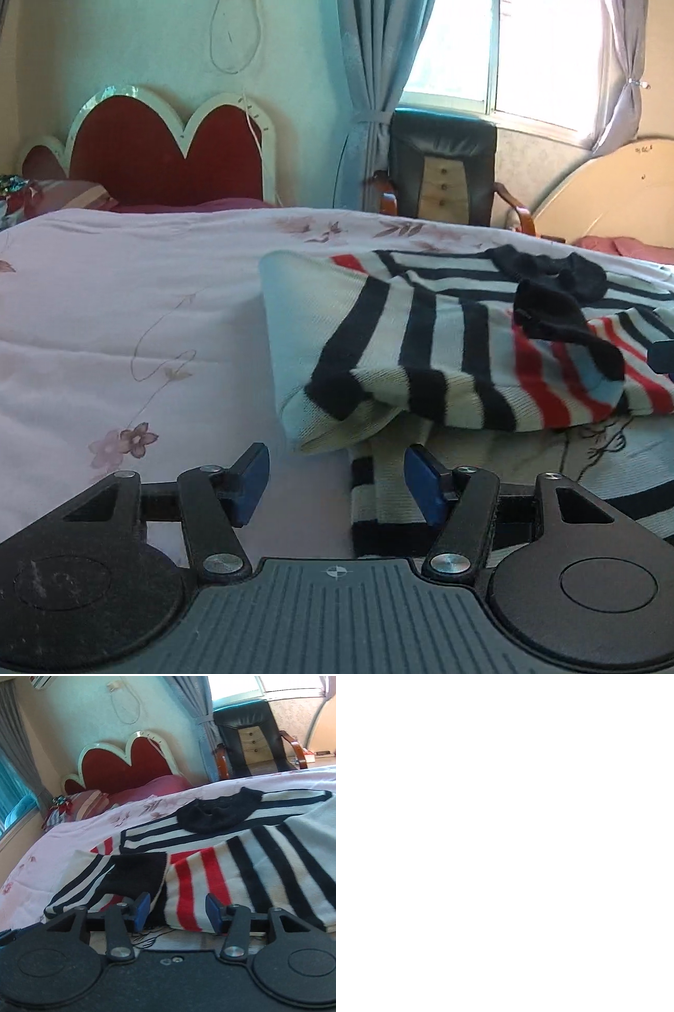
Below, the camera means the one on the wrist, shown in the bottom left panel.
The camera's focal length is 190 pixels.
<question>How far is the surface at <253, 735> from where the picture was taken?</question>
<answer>That's 1130 mm.</answer>
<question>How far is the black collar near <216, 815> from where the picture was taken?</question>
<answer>That's 301 mm.</answer>
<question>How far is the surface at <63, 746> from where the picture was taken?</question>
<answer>That's 1765 mm.</answer>
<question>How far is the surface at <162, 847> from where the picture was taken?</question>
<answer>That's 315 mm.</answer>
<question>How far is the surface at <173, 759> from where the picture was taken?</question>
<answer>That's 1563 mm.</answer>
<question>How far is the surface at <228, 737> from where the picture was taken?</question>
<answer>That's 1209 mm.</answer>
